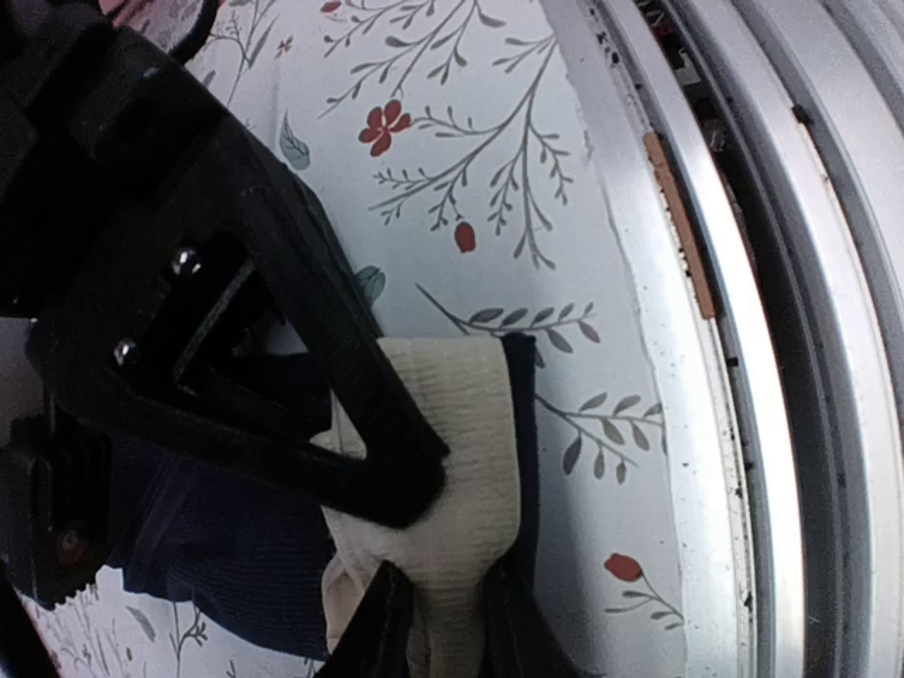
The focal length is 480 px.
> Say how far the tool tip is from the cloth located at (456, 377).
4.3 cm
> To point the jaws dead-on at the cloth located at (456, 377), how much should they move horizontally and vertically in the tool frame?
right: 0.1 cm; up: 3.9 cm
